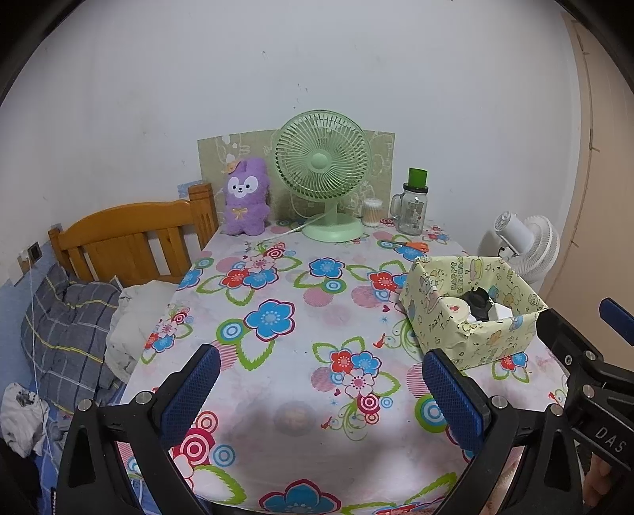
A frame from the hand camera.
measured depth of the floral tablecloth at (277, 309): 40.4 cm
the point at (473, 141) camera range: 61.4 cm
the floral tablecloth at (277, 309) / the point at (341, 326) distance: 11.2 cm
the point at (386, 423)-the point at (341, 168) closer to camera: the point at (386, 423)
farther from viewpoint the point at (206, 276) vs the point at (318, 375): the point at (206, 276)
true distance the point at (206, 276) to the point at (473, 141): 90.2 cm
